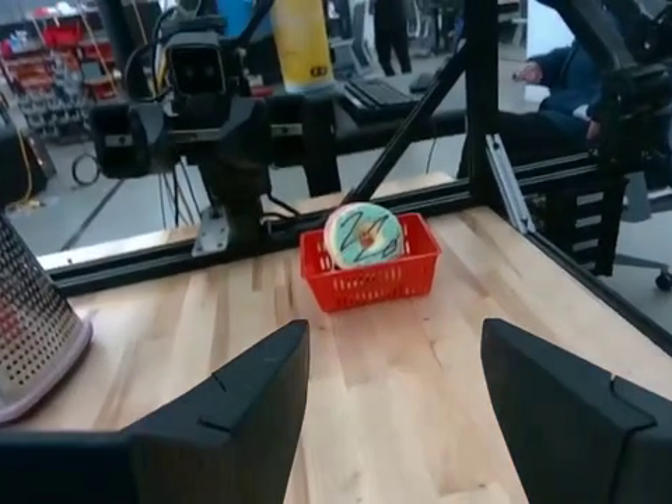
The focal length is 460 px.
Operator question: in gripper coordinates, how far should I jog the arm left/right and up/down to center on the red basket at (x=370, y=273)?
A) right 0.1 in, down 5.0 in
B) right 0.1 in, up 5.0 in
A
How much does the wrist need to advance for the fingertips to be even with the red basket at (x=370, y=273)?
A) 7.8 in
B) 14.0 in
B
